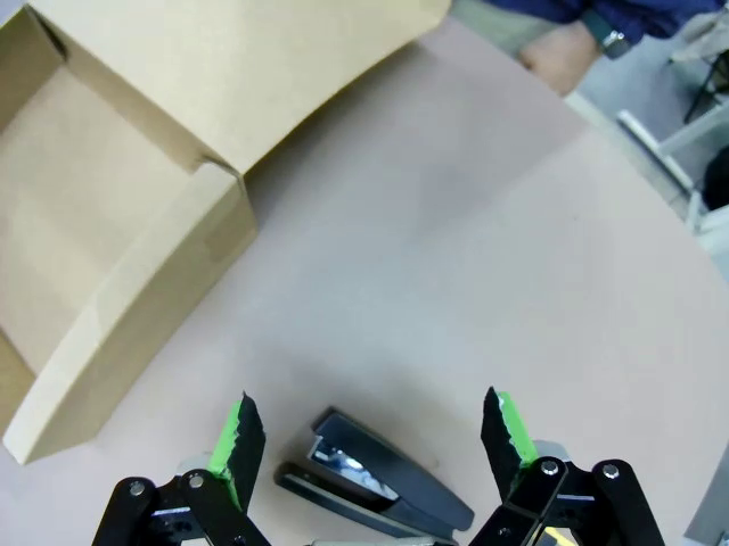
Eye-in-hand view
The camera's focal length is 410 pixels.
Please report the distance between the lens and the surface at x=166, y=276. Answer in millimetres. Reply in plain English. The camera is 173 millimeters from the surface at x=166, y=276.
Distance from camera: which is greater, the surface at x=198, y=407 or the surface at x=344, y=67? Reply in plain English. I think the surface at x=198, y=407.
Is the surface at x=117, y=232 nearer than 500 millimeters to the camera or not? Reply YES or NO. YES.
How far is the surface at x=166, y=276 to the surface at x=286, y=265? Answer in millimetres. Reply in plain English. About 92 millimeters.
